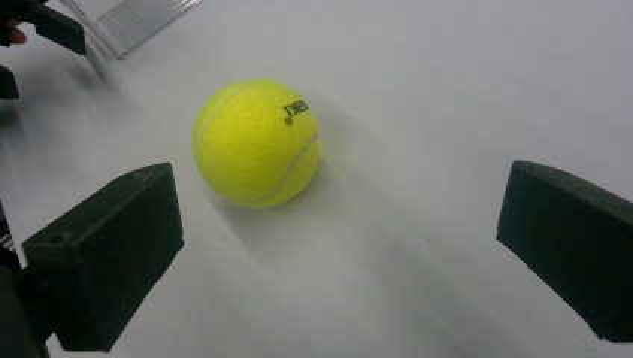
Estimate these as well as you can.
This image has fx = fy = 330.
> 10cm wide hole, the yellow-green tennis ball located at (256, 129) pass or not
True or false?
true
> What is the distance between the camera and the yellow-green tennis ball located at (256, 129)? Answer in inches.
5.6in
